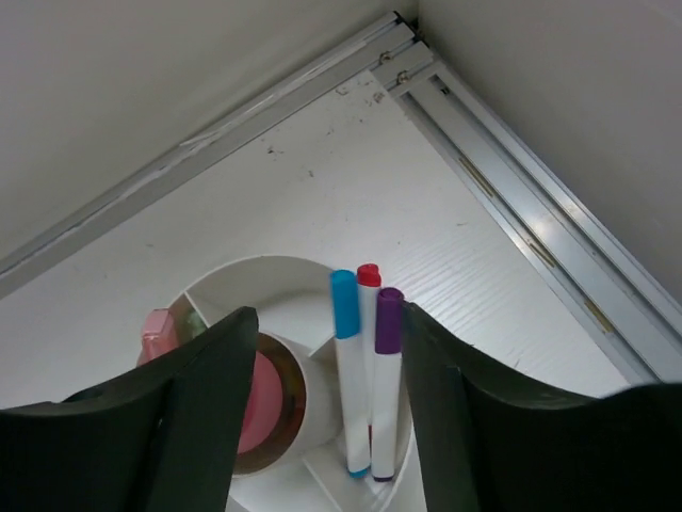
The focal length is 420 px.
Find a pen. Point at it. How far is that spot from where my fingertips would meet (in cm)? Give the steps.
Where the fingertips would meet: pixel (328, 313), depth ≈ 14.9 cm
Pen: pixel (344, 283), depth ≈ 18.9 cm
Forward = object depth − fingertip depth = 18.9 − 14.9 = 4.0 cm
Right of the fingertips ≈ 0.6 cm
Down from the fingertips ≈ -0.8 cm
Total distance = √(forward² + right² + down²) = √(4.0² + 0.6² + (-0.8)²) = 4.1 cm
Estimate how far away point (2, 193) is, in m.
0.334
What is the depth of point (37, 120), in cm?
30.2
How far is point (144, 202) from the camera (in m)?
0.374
